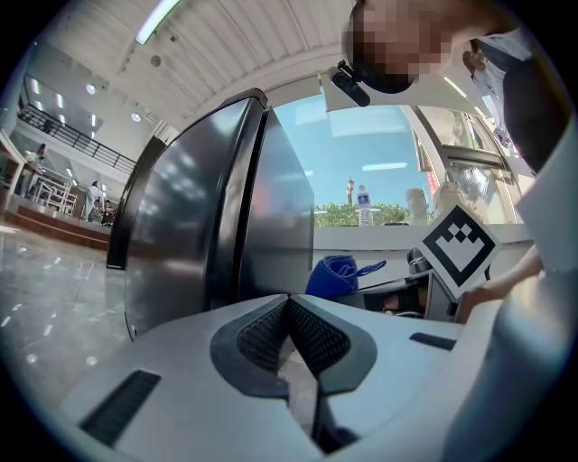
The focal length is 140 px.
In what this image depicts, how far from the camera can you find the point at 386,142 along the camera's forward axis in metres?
1.068

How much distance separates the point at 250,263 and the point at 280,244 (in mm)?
77

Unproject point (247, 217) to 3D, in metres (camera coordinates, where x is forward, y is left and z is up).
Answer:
(0.143, 0.044, 0.013)

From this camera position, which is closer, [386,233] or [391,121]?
[386,233]

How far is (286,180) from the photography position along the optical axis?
242 mm

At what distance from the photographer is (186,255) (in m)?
0.117

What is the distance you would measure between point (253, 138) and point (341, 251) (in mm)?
511

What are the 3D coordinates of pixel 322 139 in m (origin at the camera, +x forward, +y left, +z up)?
(1.348, -0.391, 1.017)

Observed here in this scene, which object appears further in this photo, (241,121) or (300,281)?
(300,281)

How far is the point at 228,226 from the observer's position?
12.2 cm

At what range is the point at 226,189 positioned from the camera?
0.120 metres

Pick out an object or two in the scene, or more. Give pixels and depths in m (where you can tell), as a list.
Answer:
- fridge [209,217]: 0.114 m
- cloth [336,275]

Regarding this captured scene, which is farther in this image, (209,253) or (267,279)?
(267,279)

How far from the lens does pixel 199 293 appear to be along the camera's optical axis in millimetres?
103

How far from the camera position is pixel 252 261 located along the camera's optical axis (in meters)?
0.148

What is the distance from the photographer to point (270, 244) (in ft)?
0.612

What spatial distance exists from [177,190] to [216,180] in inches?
3.21

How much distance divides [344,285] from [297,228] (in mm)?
162
